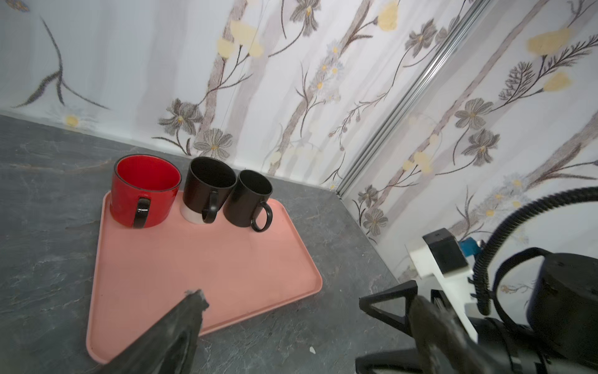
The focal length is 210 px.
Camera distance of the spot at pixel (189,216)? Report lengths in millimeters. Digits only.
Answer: 403
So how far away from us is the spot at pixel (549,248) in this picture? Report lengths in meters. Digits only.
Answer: 0.515
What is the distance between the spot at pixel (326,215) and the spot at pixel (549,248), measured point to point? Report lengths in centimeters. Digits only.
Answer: 57.7
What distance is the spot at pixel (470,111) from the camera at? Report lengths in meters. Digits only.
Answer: 0.680
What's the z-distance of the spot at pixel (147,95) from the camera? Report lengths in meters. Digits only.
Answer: 0.479
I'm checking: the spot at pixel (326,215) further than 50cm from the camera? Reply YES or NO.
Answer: YES
